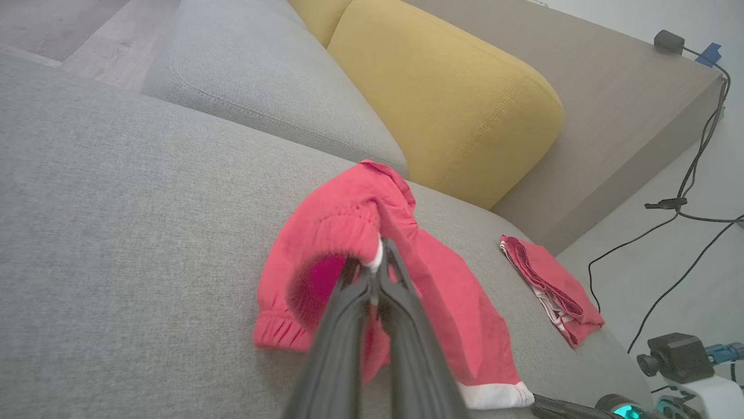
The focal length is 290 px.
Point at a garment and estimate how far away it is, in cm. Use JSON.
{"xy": [572, 312], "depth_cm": 40.5}
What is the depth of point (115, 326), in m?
0.135
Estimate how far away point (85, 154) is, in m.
0.195
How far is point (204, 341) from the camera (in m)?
0.152
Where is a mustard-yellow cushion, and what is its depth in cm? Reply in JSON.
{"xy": [466, 105], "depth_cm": 69.4}
